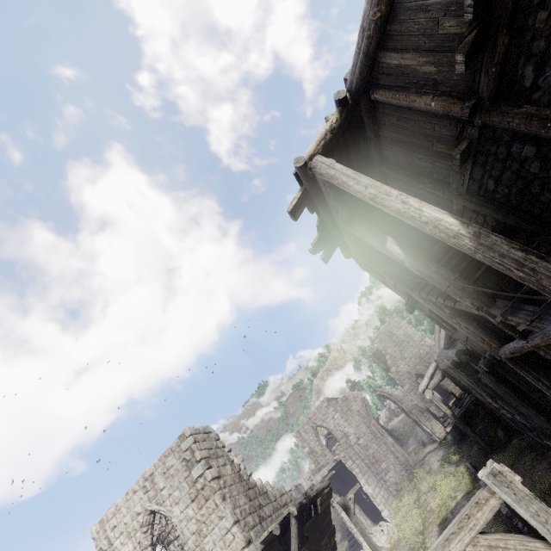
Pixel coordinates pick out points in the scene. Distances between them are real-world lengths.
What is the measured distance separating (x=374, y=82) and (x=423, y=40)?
148cm

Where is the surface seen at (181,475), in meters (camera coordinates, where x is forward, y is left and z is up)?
(11.55, 3.95, -8.40)

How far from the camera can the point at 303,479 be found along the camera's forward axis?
67062 millimetres

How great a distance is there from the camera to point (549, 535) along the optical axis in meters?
3.01

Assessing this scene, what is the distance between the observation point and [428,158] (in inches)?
264

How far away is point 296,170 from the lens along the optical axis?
257 inches

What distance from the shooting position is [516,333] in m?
5.35

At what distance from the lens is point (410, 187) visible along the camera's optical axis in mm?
8227

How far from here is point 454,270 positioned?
8305mm

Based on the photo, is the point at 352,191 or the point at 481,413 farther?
the point at 481,413

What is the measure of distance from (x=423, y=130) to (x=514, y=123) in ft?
6.32

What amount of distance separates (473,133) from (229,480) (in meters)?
14.3

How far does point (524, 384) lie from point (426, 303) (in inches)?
154

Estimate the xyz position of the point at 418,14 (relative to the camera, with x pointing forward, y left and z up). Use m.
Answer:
(4.33, -2.25, 4.10)

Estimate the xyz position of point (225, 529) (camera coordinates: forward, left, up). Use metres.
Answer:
(10.06, 1.81, -9.29)

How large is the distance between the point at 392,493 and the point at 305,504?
2255 cm

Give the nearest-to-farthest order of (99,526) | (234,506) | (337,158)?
(337,158)
(234,506)
(99,526)

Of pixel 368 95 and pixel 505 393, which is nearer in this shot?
pixel 368 95

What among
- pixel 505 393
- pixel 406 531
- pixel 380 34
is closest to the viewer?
pixel 380 34

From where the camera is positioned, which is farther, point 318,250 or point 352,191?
point 318,250

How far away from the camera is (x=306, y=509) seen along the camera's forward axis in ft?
37.3

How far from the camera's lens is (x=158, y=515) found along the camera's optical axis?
572 inches

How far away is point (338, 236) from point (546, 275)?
19.3 ft
